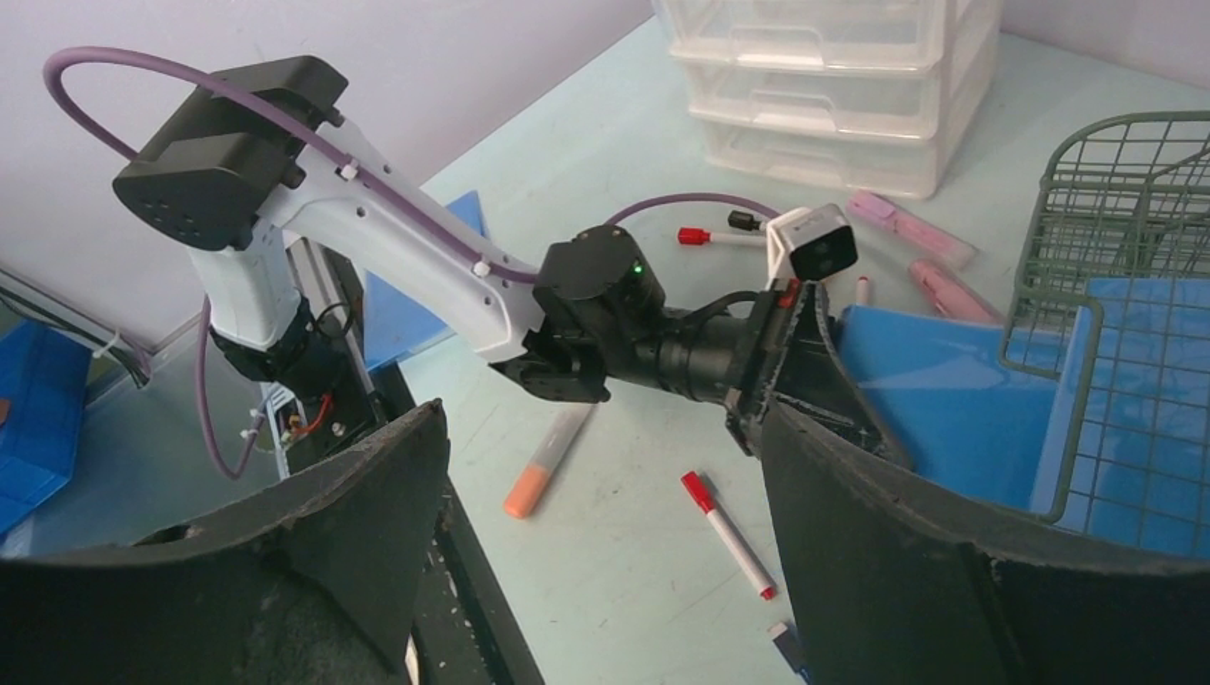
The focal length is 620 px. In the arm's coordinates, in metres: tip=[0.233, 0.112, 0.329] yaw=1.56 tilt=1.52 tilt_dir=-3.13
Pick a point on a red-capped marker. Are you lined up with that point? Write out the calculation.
Red-capped marker: at (695, 485)
Spot straight below the gripper: (780, 644)
Offset right in the picture: about -0.043 m
Offset up in the picture: about 0.109 m
Picture right, in the arm's axes = (cos(yaw), sin(yaw)) = (cos(1.56), sin(1.56)) = (0.011, 1.000)
Picture up, in the arm's axes = (-sin(yaw), cos(yaw)) = (-1.000, 0.011)
Move = offset right * picture right + offset up * picture up = -0.043 * (0.011, 1.000) + 0.109 * (-1.000, 0.011) = (-0.109, -0.042) m
Goal = tip + move = (0.233, 0.112) + (-0.109, -0.042) = (0.124, 0.070) m
Distance to move = sqrt((-0.109)^2 + (-0.042)^2) = 0.117 m
Lined up (within 0.02 m)? 0.117 >= 0.02, so no
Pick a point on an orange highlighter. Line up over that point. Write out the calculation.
Orange highlighter: at (522, 498)
Spot straight below the gripper: (780, 644)
Offset right in the picture: about -0.187 m
Offset up in the picture: about 0.118 m
Picture right, in the arm's axes = (cos(yaw), sin(yaw)) = (cos(1.56), sin(1.56)) = (0.011, 1.000)
Picture up, in the arm's axes = (-sin(yaw), cos(yaw)) = (-1.000, 0.011)
Move = offset right * picture right + offset up * picture up = -0.187 * (0.011, 1.000) + 0.118 * (-1.000, 0.011) = (-0.120, -0.186) m
Goal = tip + move = (0.233, 0.112) + (-0.120, -0.186) = (0.113, -0.074) m
Distance to move = sqrt((-0.120)^2 + (-0.186)^2) = 0.221 m
Lined up before moving (within 0.02 m)? 0.221 >= 0.02, so no
